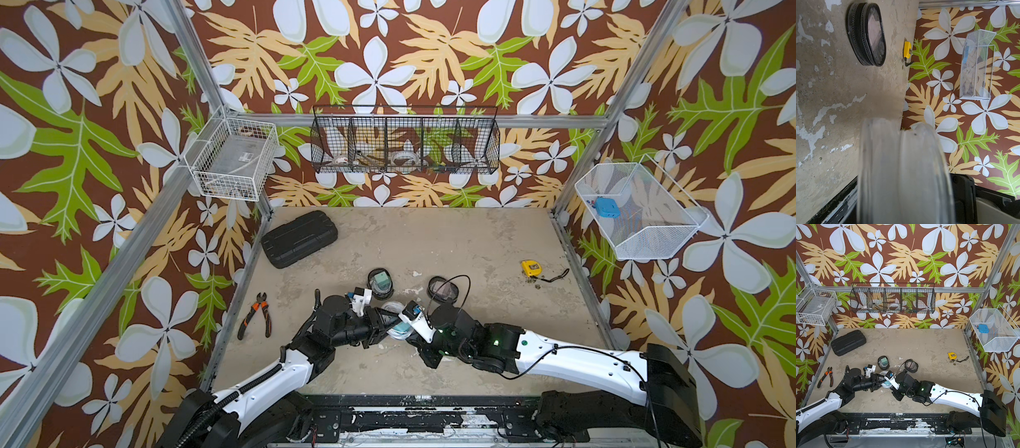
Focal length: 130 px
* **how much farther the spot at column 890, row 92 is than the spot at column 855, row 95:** 19.8 centimetres
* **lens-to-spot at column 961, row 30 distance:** 69.7 centimetres
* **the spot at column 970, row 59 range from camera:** 62.8 centimetres
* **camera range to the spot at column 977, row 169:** 70.0 centimetres
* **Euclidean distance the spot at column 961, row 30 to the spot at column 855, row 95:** 70.3 centimetres
